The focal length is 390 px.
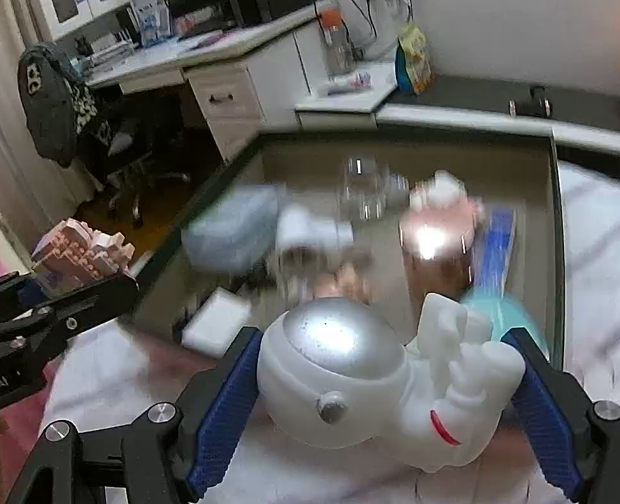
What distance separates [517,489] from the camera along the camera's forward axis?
0.495 feet

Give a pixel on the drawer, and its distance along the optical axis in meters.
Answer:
(556, 243), 0.194 meters

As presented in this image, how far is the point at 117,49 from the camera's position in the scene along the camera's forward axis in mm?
1928

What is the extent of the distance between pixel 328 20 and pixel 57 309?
139.3cm

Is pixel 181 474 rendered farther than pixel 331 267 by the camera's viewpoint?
No

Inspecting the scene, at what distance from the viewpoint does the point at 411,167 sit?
0.333m

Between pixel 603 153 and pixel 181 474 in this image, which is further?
pixel 603 153

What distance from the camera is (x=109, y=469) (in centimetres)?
6.6

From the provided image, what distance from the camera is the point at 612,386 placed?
0.538ft

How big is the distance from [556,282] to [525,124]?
0.924 metres

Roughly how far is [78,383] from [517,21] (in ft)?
4.529

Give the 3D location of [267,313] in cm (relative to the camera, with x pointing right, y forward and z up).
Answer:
(-3.2, 28.4, -4.5)

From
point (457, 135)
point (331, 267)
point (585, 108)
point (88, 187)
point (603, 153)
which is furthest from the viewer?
point (88, 187)

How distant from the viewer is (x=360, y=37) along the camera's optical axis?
4.397ft

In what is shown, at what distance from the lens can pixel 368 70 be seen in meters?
1.336

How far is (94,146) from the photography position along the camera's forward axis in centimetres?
168.0

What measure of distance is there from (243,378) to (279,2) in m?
1.376

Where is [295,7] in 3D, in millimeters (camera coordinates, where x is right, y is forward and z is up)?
(-87, 1205, 855)
